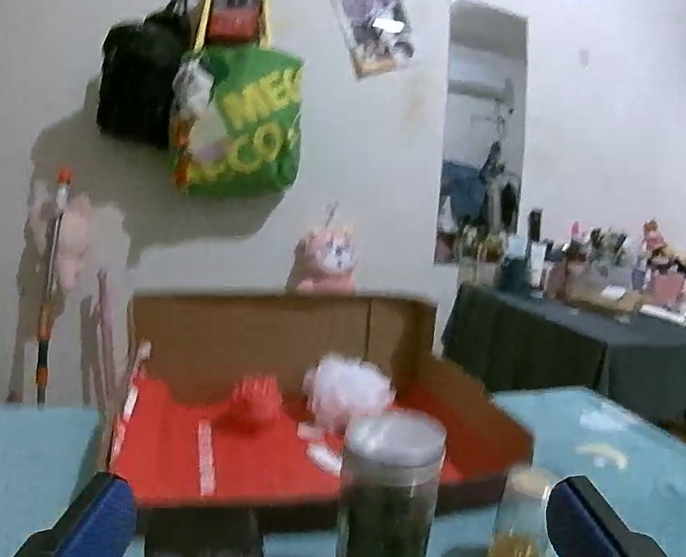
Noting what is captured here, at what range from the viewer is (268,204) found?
137.0 cm

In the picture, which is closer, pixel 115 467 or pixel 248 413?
pixel 115 467

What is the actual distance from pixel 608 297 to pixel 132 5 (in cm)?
155.8

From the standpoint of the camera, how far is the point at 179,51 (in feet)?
3.573

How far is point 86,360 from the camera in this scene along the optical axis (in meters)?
1.294

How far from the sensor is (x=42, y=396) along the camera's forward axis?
1090 millimetres

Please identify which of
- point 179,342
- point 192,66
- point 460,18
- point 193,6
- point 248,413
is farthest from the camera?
point 460,18

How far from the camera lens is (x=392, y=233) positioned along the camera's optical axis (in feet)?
4.838

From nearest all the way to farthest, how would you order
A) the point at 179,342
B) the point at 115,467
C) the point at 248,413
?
the point at 115,467 → the point at 248,413 → the point at 179,342

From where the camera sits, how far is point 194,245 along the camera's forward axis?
1335 mm

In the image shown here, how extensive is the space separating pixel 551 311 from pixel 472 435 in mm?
827

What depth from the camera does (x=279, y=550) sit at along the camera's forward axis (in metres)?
0.329

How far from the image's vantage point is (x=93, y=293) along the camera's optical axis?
1.277m

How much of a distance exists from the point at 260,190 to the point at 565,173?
1039mm

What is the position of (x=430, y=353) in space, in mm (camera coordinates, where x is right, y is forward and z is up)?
(107, 605, -90)

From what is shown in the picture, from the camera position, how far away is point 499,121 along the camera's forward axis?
4.947 ft

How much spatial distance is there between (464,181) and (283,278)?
0.628 meters

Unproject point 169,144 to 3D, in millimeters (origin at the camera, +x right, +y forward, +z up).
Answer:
(-427, 1176, 342)

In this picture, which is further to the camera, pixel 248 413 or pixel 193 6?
pixel 193 6

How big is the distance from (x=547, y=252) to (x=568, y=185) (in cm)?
31.5

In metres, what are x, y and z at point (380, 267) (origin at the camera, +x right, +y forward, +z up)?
(0.111, 1.482, 0.033)

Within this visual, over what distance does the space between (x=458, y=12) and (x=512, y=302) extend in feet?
3.044

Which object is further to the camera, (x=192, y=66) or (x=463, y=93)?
(x=463, y=93)
